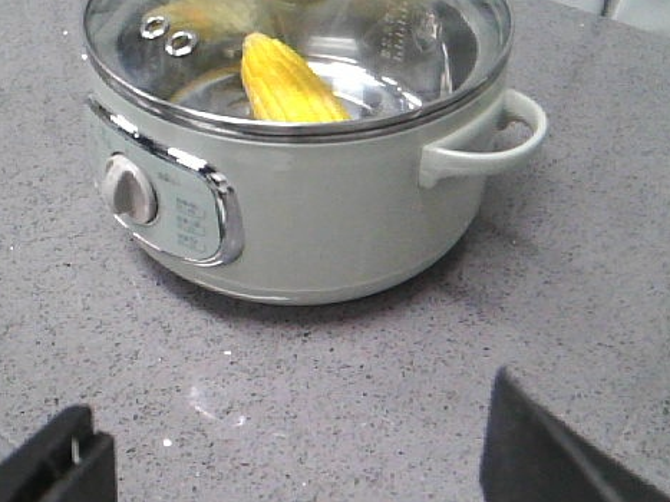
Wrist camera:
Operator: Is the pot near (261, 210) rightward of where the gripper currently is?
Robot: no
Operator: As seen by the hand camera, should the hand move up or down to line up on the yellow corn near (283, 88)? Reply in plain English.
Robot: Nudge it up.
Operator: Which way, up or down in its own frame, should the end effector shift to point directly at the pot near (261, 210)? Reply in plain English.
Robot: The gripper should go down.
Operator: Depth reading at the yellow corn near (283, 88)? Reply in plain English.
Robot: 17.0 inches, roughly.
